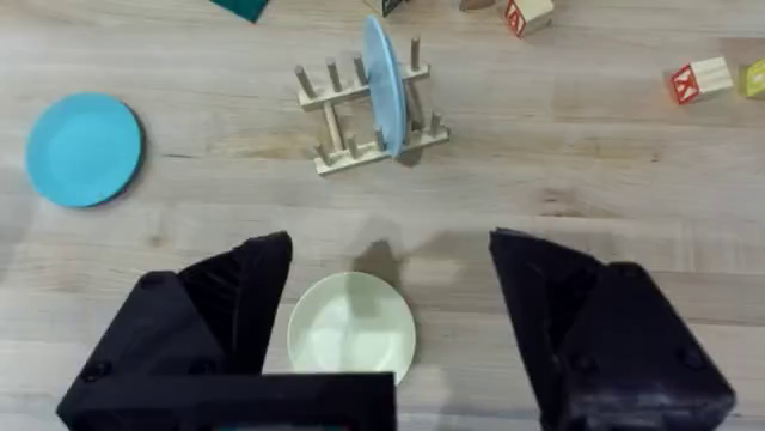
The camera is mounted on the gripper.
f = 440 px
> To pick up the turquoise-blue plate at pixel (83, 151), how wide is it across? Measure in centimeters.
Approximately 11.9 cm
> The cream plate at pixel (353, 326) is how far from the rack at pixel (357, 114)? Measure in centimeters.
Approximately 20.0 cm
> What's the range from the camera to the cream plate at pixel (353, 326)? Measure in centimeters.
Approximately 39.3 cm
